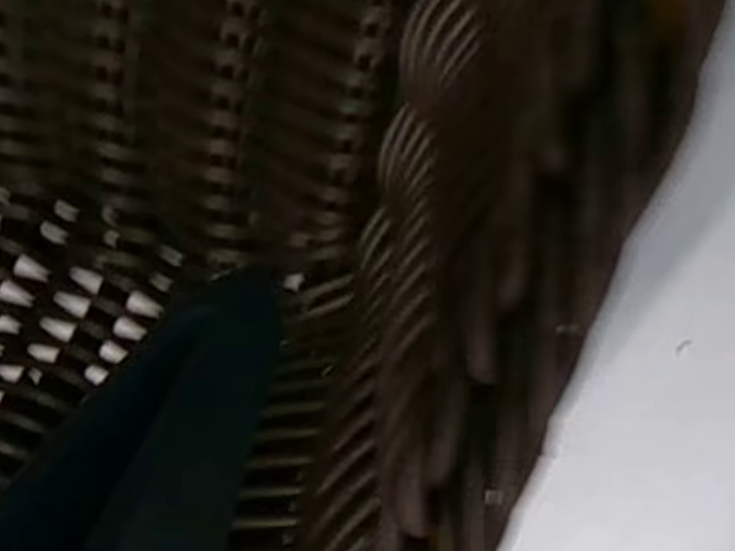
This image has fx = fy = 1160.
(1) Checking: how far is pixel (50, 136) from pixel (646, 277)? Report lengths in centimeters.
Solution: 12.9cm
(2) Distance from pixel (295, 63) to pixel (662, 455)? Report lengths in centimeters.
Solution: 14.2cm
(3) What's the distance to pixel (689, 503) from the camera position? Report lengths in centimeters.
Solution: 29.2cm
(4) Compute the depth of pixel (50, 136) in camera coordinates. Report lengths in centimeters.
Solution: 23.0cm
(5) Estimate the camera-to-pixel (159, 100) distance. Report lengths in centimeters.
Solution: 22.3cm
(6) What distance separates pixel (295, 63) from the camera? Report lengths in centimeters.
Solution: 21.2cm
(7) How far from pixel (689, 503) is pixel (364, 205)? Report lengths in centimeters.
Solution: 13.5cm
